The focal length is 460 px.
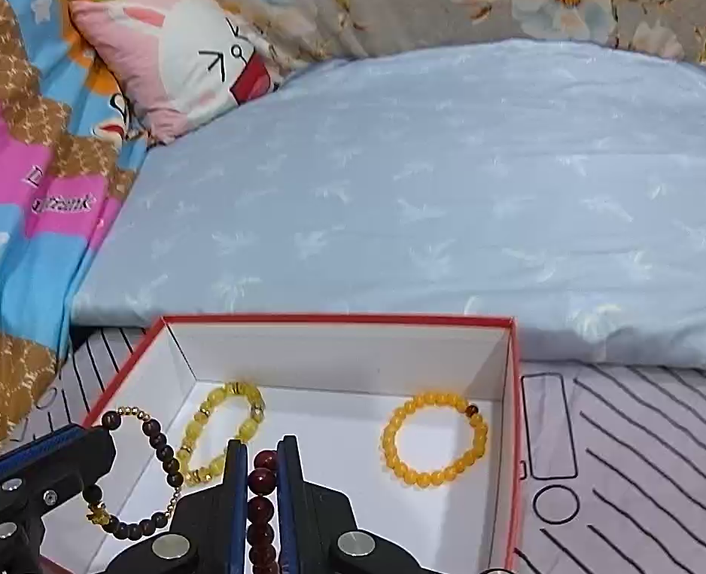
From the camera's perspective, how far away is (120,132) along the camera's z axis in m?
0.643

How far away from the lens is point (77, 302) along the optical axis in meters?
0.397

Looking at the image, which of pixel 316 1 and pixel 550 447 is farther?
pixel 316 1

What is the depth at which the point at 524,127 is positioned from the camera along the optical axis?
0.552m

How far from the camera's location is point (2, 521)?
0.274 feet

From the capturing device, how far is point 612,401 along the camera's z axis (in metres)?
0.256

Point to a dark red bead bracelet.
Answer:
[261, 526]

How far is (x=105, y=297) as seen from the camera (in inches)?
15.29

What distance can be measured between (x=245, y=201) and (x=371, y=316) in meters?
0.275

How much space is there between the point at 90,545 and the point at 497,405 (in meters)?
0.262

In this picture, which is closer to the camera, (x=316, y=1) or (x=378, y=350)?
(x=378, y=350)

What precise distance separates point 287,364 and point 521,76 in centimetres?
70.7

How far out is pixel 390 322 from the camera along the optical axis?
0.859 feet

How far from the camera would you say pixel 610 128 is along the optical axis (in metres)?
0.529

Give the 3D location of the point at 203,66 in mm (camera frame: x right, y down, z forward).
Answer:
(-264, -431, 795)

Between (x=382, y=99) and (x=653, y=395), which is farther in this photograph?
(x=382, y=99)

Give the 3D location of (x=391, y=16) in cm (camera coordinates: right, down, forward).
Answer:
(10.6, -57.8, 88.1)

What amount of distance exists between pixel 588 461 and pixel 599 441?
0.016 m
